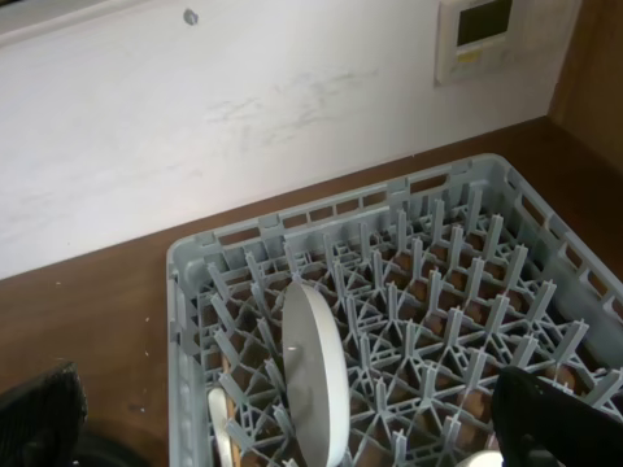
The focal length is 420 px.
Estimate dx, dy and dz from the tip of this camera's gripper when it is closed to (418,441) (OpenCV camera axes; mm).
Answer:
(122, 190, 367)

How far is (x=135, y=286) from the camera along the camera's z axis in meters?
0.68

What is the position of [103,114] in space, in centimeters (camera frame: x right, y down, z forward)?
(-30.0, -17.1, 58.4)

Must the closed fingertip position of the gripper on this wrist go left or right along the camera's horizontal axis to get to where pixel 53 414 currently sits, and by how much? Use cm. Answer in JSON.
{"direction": "left", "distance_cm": 4.4}

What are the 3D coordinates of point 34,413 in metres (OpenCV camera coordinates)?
(-0.051, 0.033, 0.074)

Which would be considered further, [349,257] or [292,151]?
[292,151]

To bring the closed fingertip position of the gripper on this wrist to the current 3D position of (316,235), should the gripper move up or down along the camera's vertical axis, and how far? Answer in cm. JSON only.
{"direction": "up", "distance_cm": 3.2}

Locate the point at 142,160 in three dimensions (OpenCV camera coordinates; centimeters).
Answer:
(-27.0, -11.7, 65.1)

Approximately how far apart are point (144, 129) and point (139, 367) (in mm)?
350

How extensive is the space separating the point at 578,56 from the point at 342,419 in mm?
728

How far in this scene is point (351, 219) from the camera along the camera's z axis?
63.4 cm

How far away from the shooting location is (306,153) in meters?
0.73

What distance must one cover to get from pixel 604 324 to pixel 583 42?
0.49 m

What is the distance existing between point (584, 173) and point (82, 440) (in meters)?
0.84

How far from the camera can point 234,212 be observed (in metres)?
0.76

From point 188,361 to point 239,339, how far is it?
88mm

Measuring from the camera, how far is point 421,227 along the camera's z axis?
657 millimetres

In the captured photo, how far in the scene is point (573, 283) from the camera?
0.52m

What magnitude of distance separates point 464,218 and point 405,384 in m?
0.29

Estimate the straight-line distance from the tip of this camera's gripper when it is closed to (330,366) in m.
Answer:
0.27

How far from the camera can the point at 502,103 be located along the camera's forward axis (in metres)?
0.77

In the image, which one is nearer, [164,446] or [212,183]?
[164,446]

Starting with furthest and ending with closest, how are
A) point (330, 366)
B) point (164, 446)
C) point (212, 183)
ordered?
point (212, 183) → point (164, 446) → point (330, 366)

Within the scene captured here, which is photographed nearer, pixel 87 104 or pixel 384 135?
pixel 87 104

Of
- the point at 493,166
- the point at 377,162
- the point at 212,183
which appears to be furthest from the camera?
the point at 377,162

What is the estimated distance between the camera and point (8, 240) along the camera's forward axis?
682 mm

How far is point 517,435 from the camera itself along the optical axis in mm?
89
